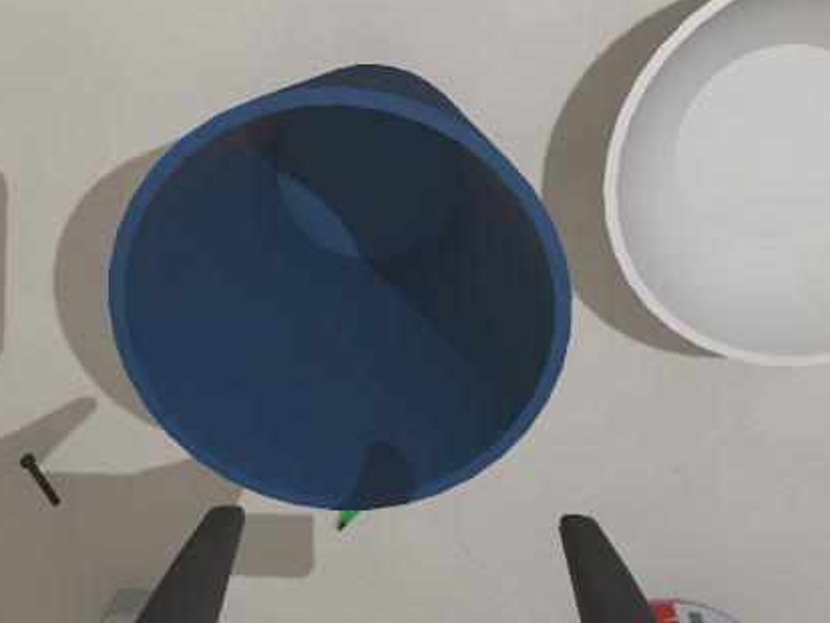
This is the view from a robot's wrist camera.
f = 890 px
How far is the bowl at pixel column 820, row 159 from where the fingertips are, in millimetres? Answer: Something like 187mm.
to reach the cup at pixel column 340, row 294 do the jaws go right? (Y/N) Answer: N.
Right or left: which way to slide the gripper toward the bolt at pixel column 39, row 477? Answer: Left, I think.
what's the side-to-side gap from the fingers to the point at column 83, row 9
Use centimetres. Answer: Maybe 9.1cm to the left.
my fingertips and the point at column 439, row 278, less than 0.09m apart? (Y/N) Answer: N.
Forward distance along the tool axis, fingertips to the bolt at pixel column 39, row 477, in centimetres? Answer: Approx. 15.4cm.
